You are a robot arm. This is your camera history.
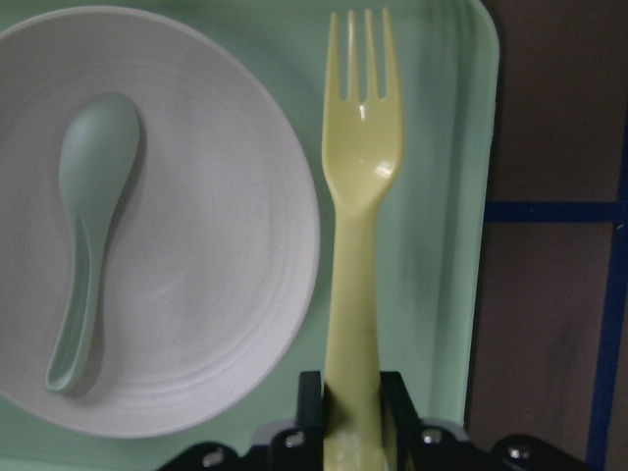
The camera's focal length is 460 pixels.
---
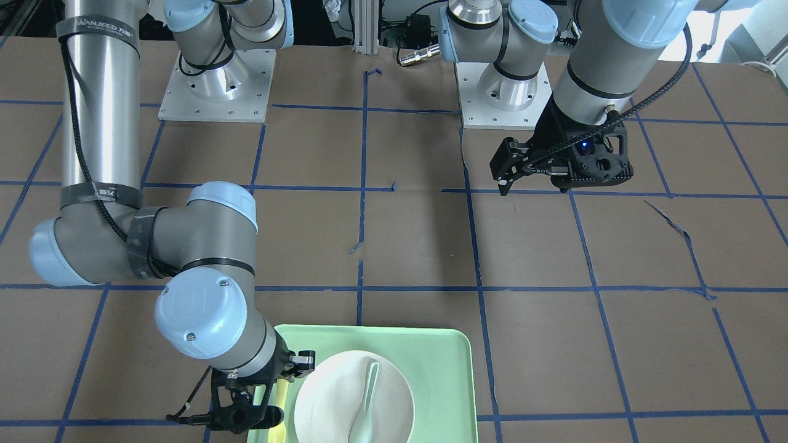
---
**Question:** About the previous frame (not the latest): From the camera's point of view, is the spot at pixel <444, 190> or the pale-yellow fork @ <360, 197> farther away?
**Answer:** The spot at pixel <444, 190>.

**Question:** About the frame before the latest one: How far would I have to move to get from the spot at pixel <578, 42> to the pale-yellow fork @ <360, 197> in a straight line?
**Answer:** 5.3 inches.

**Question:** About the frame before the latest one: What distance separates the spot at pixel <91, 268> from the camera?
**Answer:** 9.0 inches.

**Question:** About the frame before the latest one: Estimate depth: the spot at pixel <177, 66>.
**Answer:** 8.1 inches.

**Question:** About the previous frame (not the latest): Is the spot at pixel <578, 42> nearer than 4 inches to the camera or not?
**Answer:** No.

